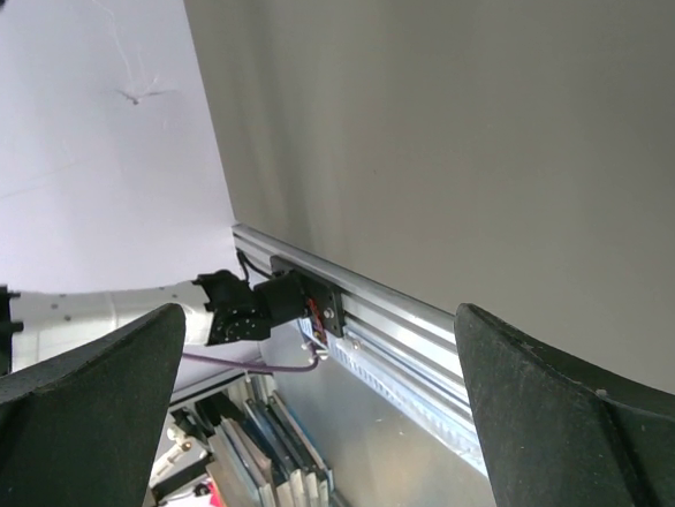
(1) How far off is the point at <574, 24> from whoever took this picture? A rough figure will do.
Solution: 22 centimeters.
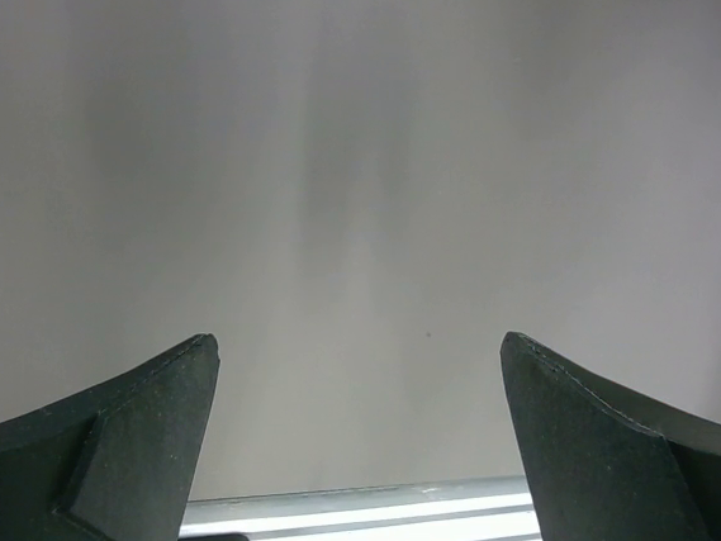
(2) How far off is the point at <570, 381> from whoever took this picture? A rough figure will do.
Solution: 10 centimeters.
